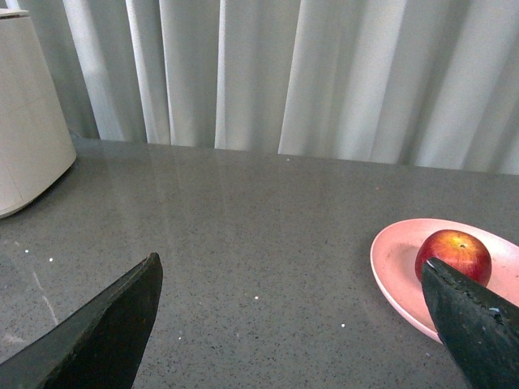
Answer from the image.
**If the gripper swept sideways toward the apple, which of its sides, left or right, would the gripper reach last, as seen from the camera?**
right

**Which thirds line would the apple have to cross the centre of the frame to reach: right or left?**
left

